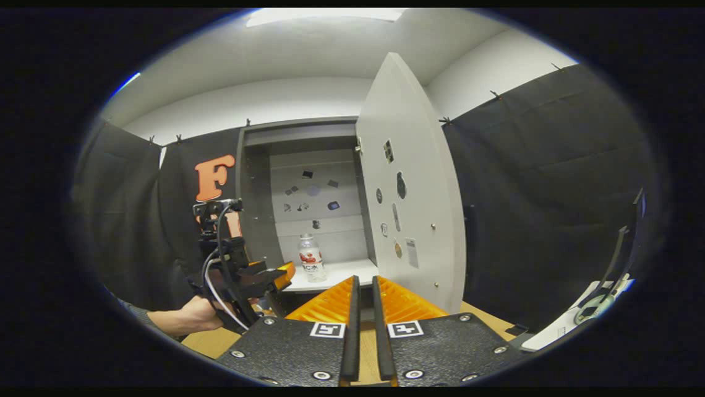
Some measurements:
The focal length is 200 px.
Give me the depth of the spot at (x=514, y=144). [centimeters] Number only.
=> 81.9
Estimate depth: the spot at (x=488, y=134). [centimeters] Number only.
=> 97.9
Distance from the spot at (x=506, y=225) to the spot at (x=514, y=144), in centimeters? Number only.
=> 55.2
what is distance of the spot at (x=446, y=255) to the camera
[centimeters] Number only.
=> 18.6
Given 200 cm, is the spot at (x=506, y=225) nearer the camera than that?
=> yes
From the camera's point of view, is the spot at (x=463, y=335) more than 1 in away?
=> yes
